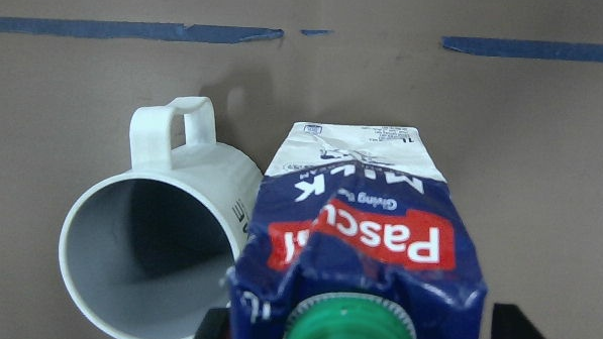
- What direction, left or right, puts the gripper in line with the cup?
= left
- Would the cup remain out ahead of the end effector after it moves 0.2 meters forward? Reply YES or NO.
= NO.
